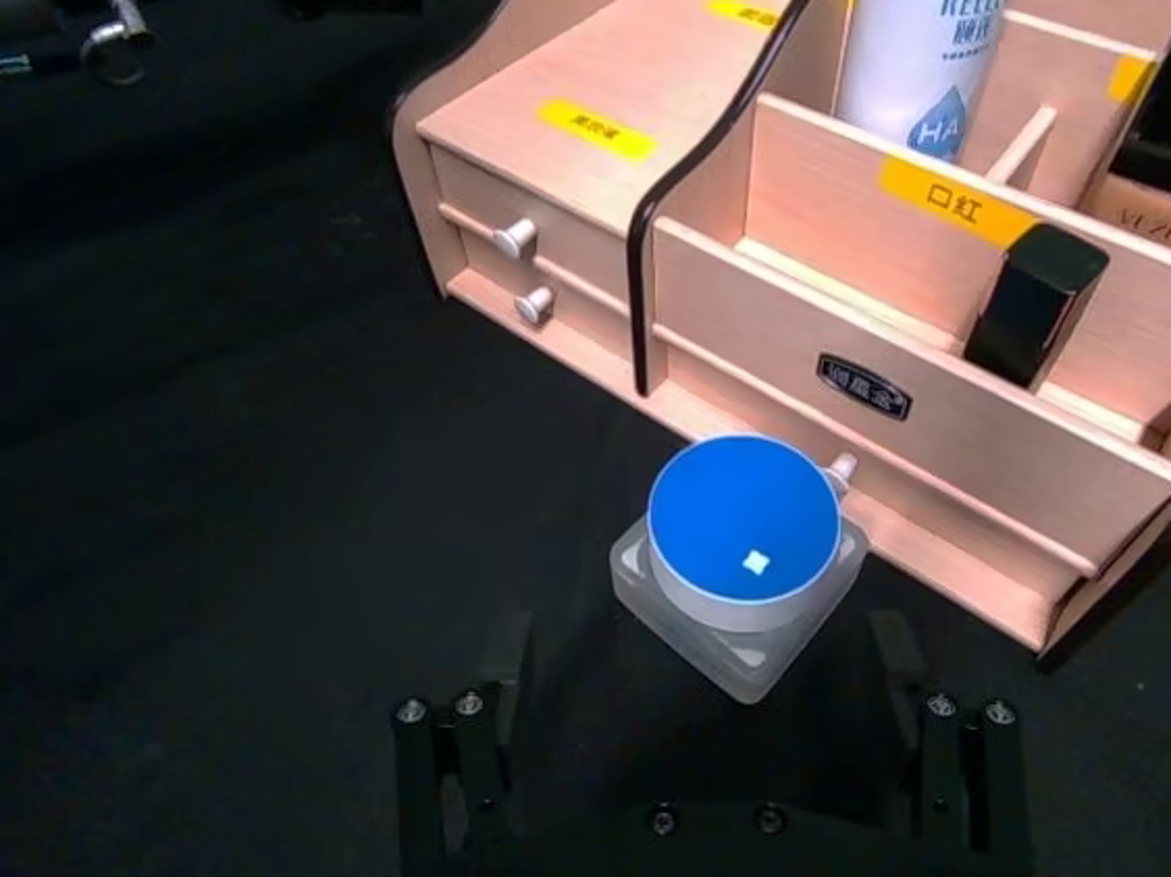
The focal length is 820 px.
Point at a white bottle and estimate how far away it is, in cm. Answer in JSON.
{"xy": [934, 5], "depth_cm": 22.4}
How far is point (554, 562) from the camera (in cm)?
27.9
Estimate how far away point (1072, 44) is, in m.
0.253
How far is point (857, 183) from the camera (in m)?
0.264
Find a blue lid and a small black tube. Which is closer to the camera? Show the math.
Blue lid: pixel (747, 537), depth ≈ 23.3 cm
Small black tube: pixel (1032, 300), depth ≈ 19.5 cm
Compare the depths: 19.5 < 23.3
Answer: small black tube
